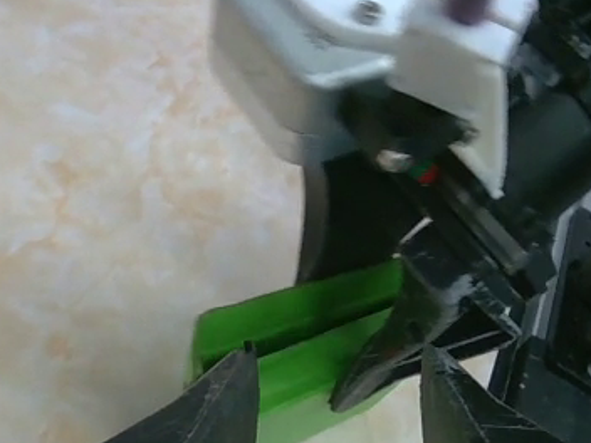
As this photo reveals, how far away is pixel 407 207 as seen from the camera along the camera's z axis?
24.6cm

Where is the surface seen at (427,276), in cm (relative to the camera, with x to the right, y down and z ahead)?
(3.5, 1.5, 17.2)

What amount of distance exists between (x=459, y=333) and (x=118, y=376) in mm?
164

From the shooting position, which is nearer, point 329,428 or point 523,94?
point 523,94

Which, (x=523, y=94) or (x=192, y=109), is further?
(x=192, y=109)

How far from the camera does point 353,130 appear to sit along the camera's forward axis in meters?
0.14

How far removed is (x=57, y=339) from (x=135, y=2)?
0.31m

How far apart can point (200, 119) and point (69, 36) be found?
105mm

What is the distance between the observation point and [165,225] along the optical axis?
38.2 cm

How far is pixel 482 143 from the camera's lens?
6.15 inches

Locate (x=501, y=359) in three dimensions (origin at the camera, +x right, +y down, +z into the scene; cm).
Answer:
(13.6, 9.1, 41.9)

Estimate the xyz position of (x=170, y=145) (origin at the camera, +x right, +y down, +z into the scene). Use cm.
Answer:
(-7.9, -4.8, 43.0)

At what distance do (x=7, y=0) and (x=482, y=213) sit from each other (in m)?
0.41

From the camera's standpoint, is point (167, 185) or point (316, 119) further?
point (167, 185)

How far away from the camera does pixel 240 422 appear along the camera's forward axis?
0.11 m

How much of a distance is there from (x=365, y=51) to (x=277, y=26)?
0.02 metres

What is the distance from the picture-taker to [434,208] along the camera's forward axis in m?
0.17

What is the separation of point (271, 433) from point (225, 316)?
62 mm

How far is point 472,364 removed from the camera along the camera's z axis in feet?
1.31

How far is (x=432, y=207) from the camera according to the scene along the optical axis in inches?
6.87

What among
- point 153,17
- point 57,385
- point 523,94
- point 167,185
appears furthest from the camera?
point 153,17

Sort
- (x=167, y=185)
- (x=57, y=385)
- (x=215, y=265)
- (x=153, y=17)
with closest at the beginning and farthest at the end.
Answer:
(x=57, y=385) → (x=215, y=265) → (x=167, y=185) → (x=153, y=17)

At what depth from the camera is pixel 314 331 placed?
24.8cm
